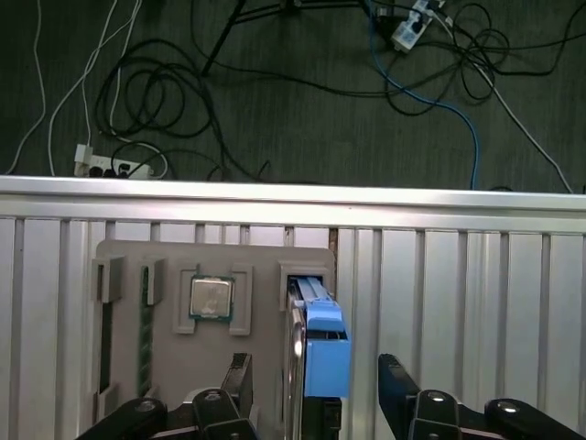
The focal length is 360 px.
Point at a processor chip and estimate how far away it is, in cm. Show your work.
Position in the image: (211, 291)
Opposite edges: (190, 296), (231, 299)
Span in the image = sqrt((231 - 190)**2 + (299 - 296)**2) = 41 px
True span ~ 3.5 cm
Depth = focal length * true span / span in the image = 360 * 3.5 / 41 = 30.7 cm
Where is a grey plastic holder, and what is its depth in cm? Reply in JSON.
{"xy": [192, 352], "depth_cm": 31.4}
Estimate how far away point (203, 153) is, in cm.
116.9
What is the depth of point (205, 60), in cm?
117.0
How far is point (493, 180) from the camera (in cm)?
119.1
